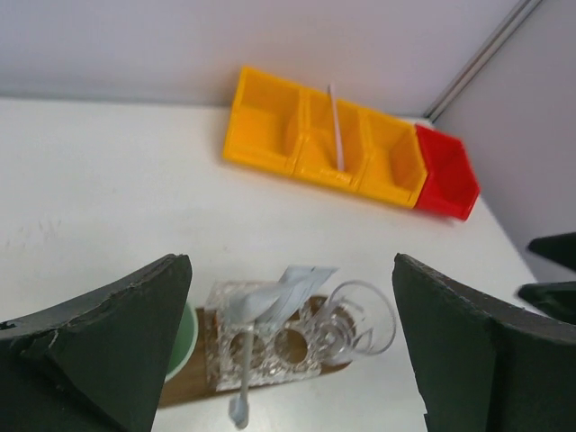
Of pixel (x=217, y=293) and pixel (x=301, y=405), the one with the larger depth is pixel (x=301, y=405).
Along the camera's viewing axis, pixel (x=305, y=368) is 37.0 cm out.
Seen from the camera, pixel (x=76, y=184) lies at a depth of 48.0 cm.
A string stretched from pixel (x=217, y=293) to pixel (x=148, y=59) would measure 42.3 cm.
